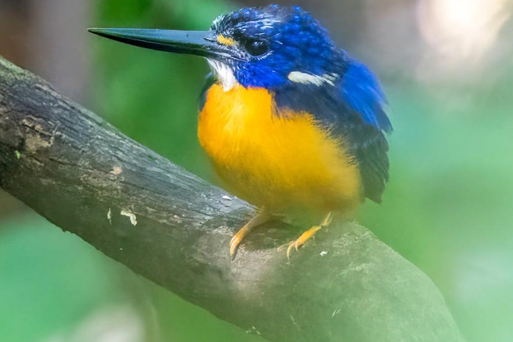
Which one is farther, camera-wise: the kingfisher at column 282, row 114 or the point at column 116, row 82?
It would be the point at column 116, row 82.
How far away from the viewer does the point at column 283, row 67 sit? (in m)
It's about 0.281 meters away.
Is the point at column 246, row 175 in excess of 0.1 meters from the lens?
Yes.
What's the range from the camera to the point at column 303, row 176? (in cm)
26.5 centimeters from the camera.
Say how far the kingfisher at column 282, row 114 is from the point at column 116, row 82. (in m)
Close to 0.129 meters.
